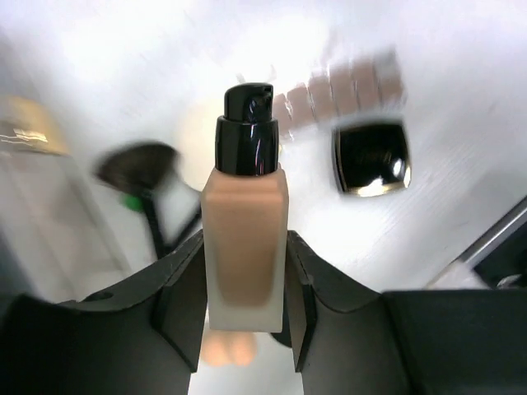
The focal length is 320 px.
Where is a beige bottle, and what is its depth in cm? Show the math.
Position in the image: (244, 197)
Edge pixels: (244, 84), (244, 331)
Size in pixels = 331 - 84 = 247 px
True size ~ 10.0 cm
Distance from the camera = focal length * true size / size in pixels = 320 * 10.0 / 247 = 13.0 cm
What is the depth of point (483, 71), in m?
0.319
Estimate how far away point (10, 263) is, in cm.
31.2
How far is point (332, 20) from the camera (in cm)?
32.1
